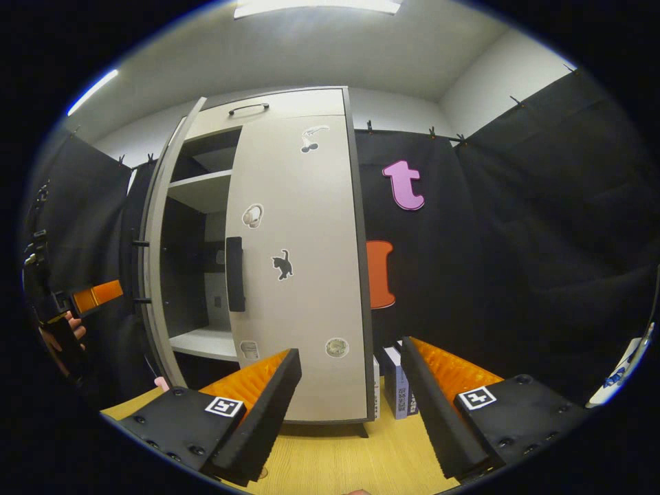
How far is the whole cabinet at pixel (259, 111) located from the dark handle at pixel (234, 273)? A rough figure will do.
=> 48 cm
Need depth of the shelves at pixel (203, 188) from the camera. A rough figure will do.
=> 49 cm
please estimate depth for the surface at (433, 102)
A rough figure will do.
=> 150 cm
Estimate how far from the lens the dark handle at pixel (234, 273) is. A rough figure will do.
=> 34 cm
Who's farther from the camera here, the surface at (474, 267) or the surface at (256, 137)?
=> the surface at (474, 267)
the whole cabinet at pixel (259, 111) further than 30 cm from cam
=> yes
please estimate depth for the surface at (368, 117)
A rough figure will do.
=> 143 cm
